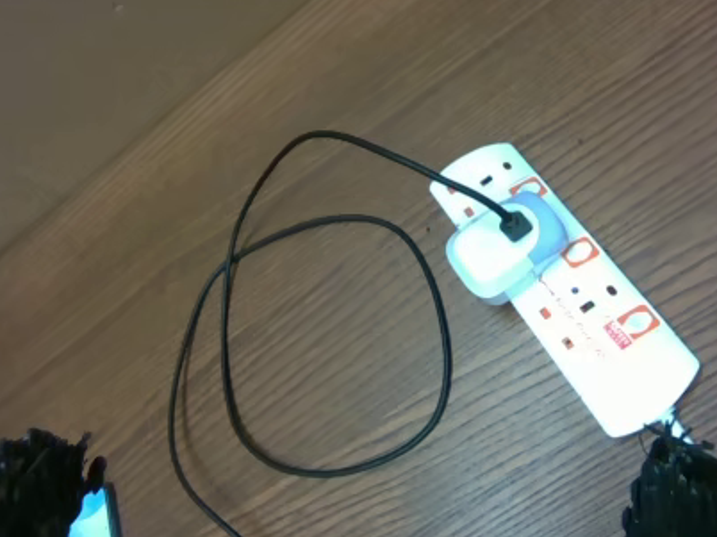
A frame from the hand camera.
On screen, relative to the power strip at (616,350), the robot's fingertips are lower.
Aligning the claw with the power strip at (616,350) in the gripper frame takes 14.4 cm right and 11.8 cm down.
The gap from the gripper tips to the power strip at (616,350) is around 27.9 cm.
